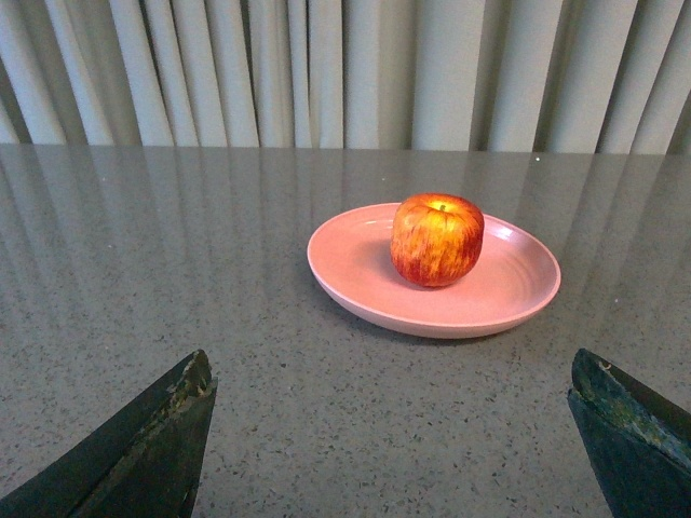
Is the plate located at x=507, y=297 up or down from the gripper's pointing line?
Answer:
down
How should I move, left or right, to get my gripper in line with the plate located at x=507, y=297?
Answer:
right
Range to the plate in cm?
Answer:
32.4 cm
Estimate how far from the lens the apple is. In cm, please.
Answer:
29.7 cm
